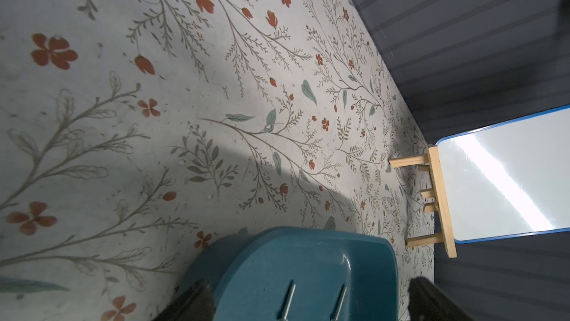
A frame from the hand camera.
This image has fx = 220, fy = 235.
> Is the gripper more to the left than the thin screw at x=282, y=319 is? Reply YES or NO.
NO
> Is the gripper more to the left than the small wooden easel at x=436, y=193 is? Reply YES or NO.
YES
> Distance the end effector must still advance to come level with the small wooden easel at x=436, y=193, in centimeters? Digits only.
27.4
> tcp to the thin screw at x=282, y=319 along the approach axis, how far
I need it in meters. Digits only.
0.054
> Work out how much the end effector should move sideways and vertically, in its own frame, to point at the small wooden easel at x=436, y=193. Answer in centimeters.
right by 23.9, down by 13.6
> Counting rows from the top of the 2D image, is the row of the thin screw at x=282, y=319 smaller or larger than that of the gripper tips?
larger
